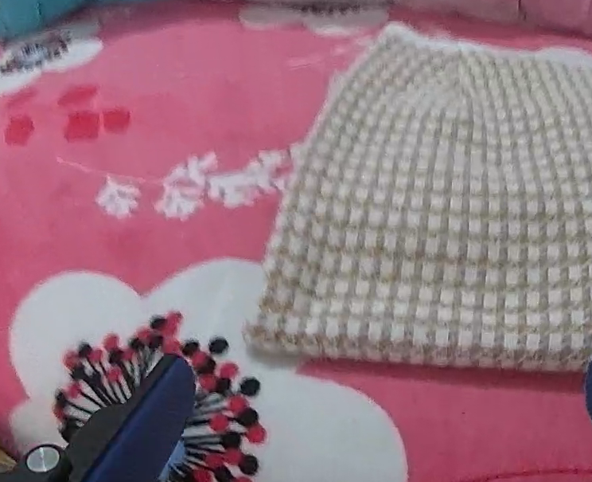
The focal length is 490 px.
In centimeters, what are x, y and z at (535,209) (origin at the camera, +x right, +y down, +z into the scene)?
(13.4, -1.7, 25.1)

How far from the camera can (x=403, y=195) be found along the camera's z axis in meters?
0.277

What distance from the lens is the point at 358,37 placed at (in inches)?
20.62

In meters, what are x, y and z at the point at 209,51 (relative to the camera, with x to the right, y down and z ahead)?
(-0.108, -0.218, 0.538)

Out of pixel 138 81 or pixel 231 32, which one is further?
pixel 231 32

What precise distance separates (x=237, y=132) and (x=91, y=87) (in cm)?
21.4

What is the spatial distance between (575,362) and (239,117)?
1.067 feet

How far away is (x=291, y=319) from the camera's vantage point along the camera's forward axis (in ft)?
0.825

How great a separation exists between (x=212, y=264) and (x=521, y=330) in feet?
0.606

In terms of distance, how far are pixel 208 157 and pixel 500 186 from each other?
22.3cm

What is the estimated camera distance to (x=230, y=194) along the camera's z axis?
34.5 cm

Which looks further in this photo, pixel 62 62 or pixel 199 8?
pixel 199 8

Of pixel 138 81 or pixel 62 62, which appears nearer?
pixel 138 81

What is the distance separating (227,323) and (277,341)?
0.038 m

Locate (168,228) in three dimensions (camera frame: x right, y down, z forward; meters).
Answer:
(-0.088, -0.008, 0.328)

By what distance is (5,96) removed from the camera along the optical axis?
51.8 centimetres

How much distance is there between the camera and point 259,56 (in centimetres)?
51.1

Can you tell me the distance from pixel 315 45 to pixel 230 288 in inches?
13.37

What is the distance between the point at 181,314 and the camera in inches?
10.99

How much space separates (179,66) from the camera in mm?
512

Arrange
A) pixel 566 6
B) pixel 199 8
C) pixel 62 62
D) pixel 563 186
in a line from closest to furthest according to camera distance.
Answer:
pixel 563 186 < pixel 566 6 < pixel 62 62 < pixel 199 8

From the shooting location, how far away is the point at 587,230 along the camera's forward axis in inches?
9.31

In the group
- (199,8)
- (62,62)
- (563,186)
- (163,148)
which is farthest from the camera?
(199,8)
